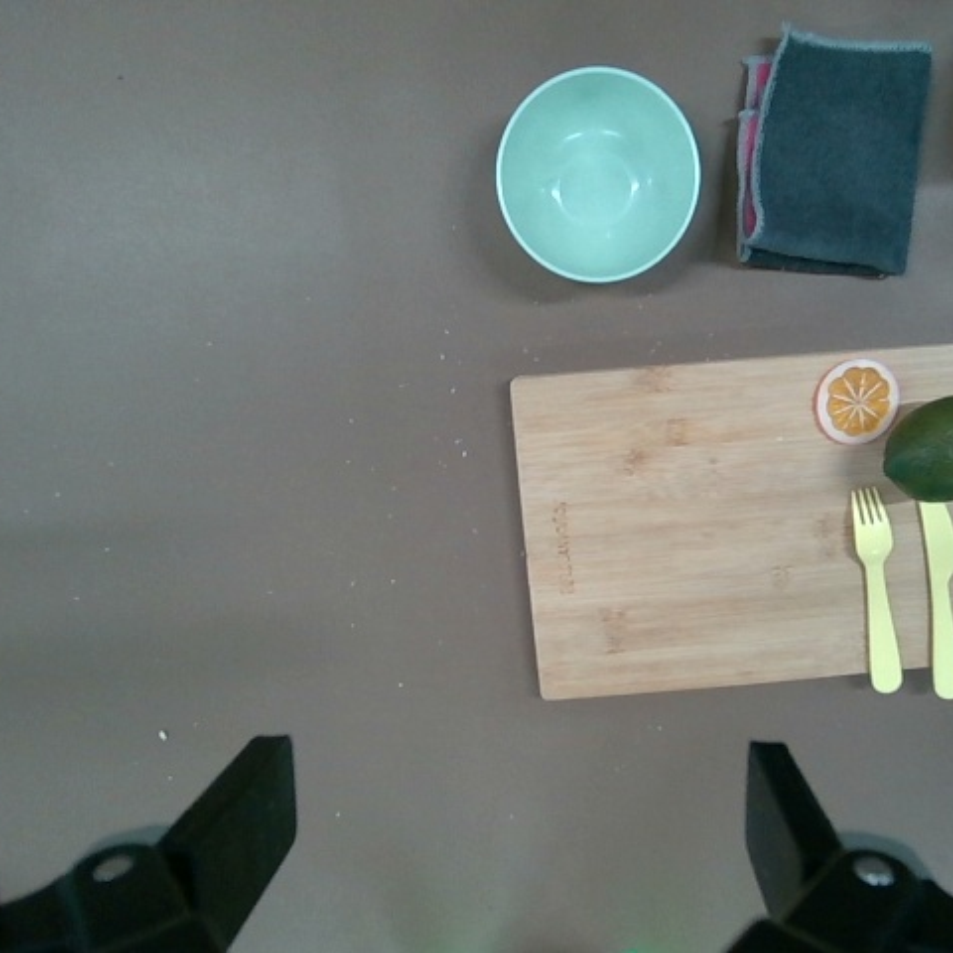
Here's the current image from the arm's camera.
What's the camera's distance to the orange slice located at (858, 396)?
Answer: 521 millimeters.
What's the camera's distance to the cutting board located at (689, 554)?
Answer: 549 millimeters.
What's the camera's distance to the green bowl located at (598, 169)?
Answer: 488 millimeters.
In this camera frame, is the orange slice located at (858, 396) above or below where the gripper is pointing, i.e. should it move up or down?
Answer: Up.
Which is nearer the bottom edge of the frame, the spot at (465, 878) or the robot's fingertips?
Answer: The spot at (465, 878).
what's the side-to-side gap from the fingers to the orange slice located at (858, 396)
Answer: Right: 204 millimeters.
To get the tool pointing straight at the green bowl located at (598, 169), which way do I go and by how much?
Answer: Right: 27 millimeters; up: 218 millimeters.
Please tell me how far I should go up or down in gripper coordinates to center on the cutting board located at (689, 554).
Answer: Down: 38 millimeters.
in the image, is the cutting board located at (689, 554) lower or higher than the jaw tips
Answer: Higher.
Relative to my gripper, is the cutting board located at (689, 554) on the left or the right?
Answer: Right.
